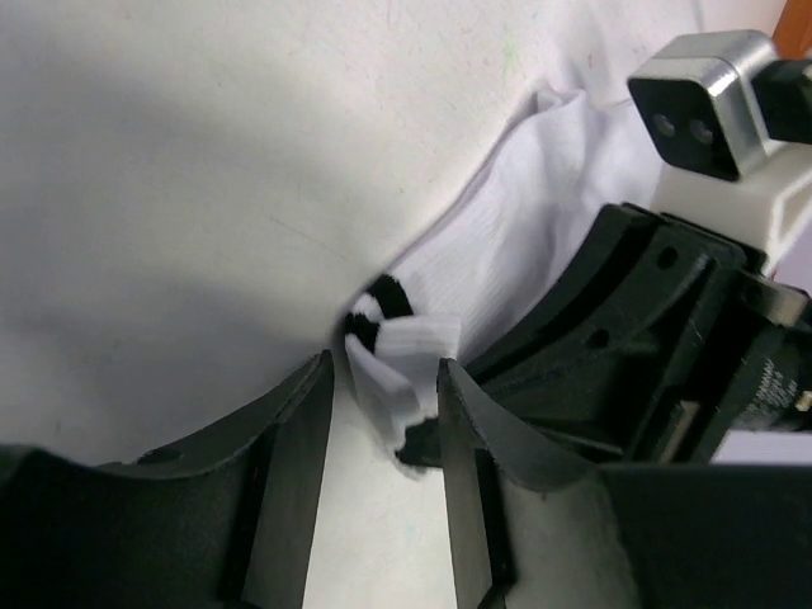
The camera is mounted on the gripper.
Suppose the black strip at x=357, y=324 gets packed so it sits right over the white ribbed fabric sock at x=486, y=263. In the photo, does the black strip at x=357, y=324 move right or left?
Answer:
right
A curtain drawn sideways across the camera's view hides the white ribbed fabric sock at x=486, y=263 sooner than the black strip at x=357, y=324. Was it drawn from the left or right?
Answer:
right
